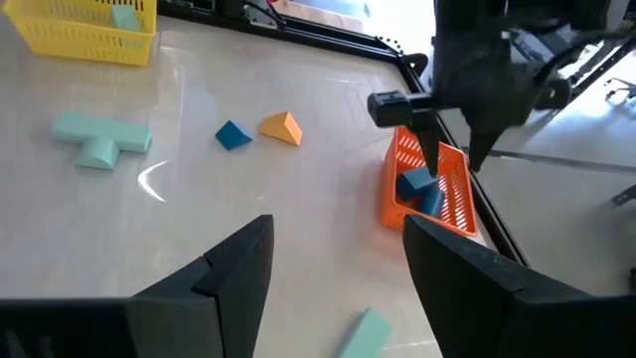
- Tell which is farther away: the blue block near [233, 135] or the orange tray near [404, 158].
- The orange tray is more distant.
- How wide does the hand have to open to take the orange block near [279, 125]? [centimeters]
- 3.6 cm wide.
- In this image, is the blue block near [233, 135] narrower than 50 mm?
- yes
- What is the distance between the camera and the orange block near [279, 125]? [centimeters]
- I'd estimate 43.1 cm.
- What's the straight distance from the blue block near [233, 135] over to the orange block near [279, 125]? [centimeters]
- Straight line: 6.4 cm.
